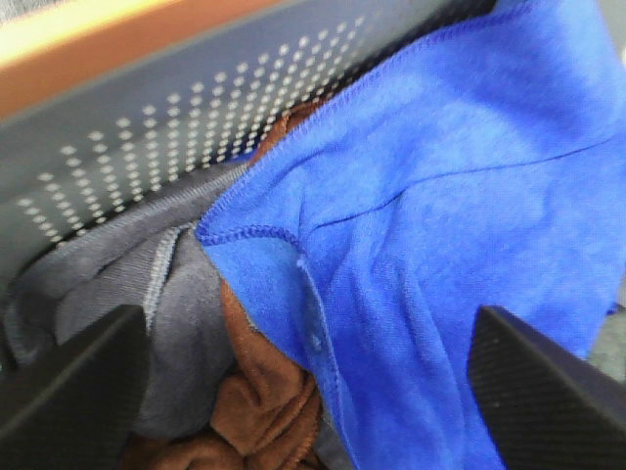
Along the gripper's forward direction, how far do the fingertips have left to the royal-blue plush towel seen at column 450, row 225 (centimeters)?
12.5 cm
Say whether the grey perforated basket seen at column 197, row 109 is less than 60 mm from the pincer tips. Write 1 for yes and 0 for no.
0
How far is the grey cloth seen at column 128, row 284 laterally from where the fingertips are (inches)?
Left 3.3 in
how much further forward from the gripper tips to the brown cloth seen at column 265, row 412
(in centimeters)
8.9 cm
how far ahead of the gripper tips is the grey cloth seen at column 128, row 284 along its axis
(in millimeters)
98 mm
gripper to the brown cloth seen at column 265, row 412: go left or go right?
Left
